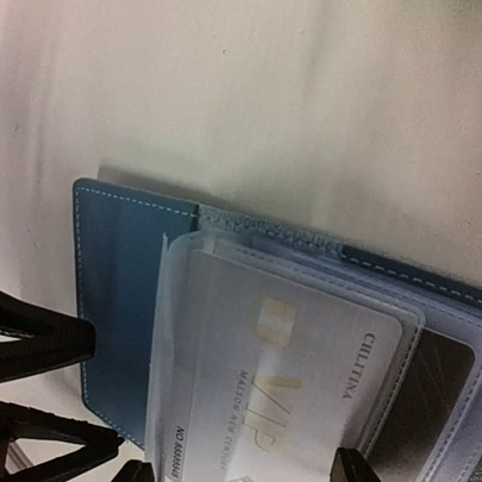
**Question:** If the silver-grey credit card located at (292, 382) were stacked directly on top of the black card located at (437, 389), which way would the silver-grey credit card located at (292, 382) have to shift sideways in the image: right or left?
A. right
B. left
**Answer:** A

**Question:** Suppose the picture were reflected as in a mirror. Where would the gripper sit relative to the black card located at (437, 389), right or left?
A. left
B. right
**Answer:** B

